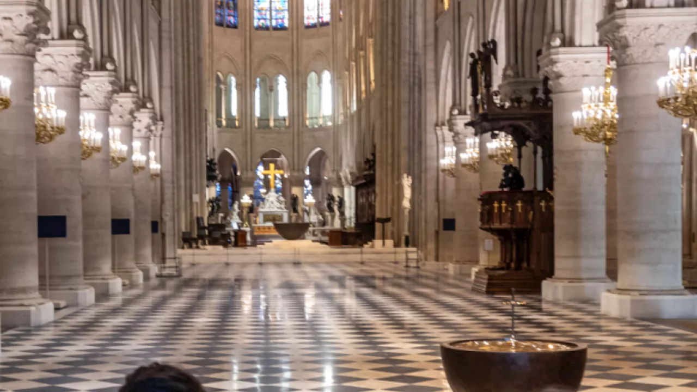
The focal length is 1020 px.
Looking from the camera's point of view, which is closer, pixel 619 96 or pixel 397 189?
pixel 619 96

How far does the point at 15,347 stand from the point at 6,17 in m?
5.15

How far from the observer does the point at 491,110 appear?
851 inches

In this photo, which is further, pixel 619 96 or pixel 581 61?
pixel 581 61

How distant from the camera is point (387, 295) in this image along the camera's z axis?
2172 centimetres

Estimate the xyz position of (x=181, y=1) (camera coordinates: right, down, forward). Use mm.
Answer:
(-6923, -8049, 41969)

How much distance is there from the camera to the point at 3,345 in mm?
13086

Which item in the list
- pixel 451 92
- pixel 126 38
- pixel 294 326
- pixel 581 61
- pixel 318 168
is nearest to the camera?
pixel 294 326

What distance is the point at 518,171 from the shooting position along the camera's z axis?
2255 centimetres

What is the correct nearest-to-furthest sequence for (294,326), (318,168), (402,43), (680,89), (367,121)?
(680,89) → (294,326) → (402,43) → (367,121) → (318,168)

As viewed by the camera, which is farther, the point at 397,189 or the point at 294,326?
the point at 397,189

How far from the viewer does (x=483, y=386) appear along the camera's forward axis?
275 inches

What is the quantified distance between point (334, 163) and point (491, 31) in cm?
4407

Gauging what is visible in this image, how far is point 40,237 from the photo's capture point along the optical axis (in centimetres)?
1739

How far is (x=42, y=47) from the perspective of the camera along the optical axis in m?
16.1

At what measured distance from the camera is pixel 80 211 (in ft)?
63.7

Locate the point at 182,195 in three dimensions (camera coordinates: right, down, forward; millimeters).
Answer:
(-6617, -11, 40375)

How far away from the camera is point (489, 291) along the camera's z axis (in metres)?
21.8

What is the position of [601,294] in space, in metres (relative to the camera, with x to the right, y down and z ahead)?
(4.24, 1.66, 17.03)

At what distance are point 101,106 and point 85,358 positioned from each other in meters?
11.5

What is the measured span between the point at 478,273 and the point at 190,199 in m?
23.6

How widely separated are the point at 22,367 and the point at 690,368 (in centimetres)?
711

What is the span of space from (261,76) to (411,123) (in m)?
33.5
